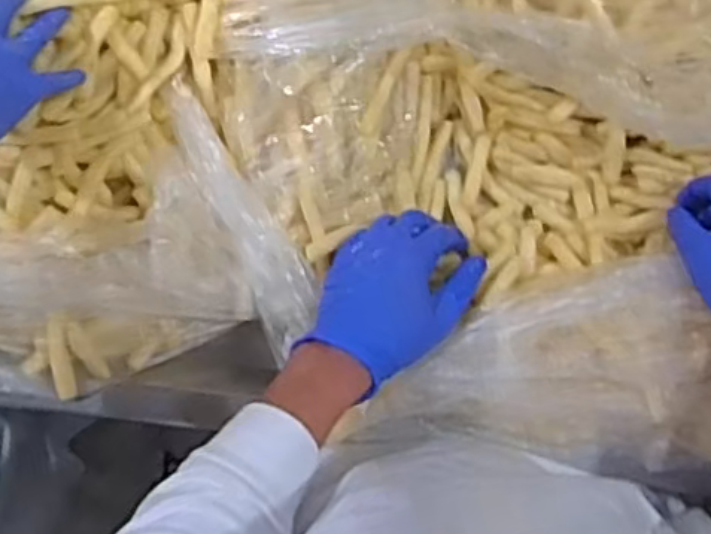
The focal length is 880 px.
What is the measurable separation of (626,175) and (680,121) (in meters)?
0.064

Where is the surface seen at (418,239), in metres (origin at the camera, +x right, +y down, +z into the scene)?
(0.046, -0.022, 0.645)

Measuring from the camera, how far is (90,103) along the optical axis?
67.8 cm

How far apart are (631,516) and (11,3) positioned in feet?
1.813

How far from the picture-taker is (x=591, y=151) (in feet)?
2.350

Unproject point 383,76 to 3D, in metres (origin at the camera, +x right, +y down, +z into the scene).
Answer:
(0.023, -0.154, 0.691)

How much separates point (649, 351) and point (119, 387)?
1.299 ft

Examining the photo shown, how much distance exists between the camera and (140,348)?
0.687 metres

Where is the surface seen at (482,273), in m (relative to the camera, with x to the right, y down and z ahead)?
(0.095, 0.003, 0.661)

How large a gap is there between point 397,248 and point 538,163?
16.8 centimetres

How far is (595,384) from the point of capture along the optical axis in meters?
0.643

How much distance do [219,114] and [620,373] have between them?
368 millimetres

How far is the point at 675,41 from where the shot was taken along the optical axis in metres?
0.680

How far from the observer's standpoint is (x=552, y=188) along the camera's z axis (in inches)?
27.95

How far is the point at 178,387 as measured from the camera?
706 mm

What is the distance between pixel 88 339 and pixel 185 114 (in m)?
0.185

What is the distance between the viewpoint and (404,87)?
2.287ft

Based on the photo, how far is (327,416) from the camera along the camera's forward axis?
56.9 centimetres
